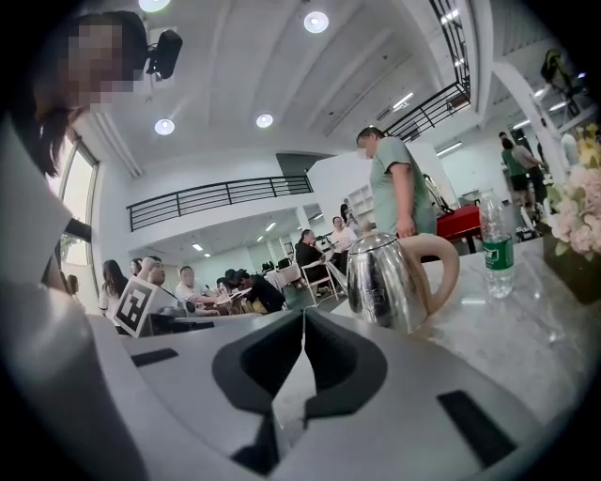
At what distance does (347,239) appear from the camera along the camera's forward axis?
2.529m

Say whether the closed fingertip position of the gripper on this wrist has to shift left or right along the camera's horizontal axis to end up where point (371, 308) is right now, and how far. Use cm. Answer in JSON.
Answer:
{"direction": "right", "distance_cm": 12.3}

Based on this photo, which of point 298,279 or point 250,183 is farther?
point 250,183

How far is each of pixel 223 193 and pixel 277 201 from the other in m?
1.704

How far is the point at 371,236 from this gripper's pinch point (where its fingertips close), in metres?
0.200

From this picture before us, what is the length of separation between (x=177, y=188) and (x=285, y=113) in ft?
13.199

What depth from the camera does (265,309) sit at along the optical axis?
1.954m

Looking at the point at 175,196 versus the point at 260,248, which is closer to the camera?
the point at 175,196

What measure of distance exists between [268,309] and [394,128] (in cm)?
604.9

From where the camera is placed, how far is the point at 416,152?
227.0 cm

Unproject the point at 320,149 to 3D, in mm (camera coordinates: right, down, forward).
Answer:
(727, -3990, 5575)

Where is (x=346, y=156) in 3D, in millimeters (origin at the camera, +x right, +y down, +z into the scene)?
(1191, -2401, 3600)

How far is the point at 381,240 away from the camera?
0.228 meters

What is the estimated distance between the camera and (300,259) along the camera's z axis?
6.607 ft

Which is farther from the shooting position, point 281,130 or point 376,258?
point 281,130

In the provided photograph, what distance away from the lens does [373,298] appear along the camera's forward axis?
21.7cm

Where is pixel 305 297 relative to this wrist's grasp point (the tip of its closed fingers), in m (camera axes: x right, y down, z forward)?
(0.039, 1.075, 2.612)

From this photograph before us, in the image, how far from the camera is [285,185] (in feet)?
15.674

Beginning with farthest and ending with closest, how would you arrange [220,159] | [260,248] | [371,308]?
[260,248], [220,159], [371,308]

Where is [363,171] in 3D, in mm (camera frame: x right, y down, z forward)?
(1539, -1790, 3287)

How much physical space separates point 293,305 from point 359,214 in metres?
2.806

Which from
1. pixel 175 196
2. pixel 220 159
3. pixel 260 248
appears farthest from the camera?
pixel 260 248

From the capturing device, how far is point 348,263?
0.879 ft

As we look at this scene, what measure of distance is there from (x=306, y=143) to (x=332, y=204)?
3104 mm

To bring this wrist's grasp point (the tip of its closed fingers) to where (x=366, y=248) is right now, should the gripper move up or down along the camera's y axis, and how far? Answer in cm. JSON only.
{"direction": "up", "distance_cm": 4.0}

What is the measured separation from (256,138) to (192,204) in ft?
10.088

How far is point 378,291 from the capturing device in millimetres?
213
